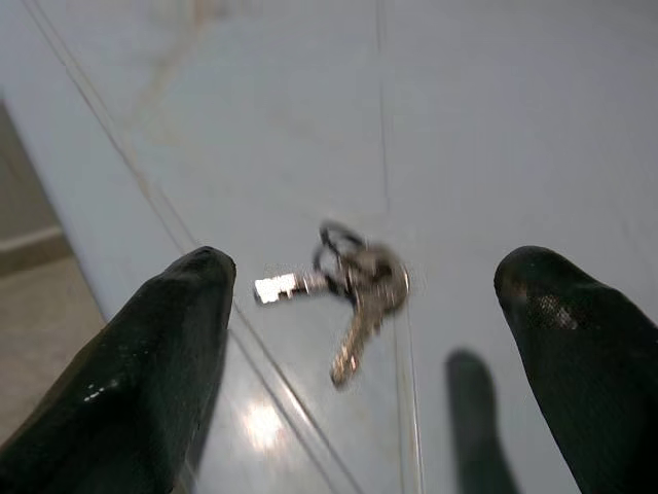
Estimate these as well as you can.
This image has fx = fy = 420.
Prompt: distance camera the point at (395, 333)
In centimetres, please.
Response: Somewhere near 13.7 cm.

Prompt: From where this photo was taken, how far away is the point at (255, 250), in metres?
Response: About 0.150 m from the camera.

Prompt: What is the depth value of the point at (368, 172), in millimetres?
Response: It's about 189 mm away.

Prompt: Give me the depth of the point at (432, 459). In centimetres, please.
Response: About 11.3 cm.

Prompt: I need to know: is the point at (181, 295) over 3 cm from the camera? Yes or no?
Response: yes

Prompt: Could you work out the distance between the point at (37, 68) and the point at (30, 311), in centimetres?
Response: They're about 78.5 cm apart.

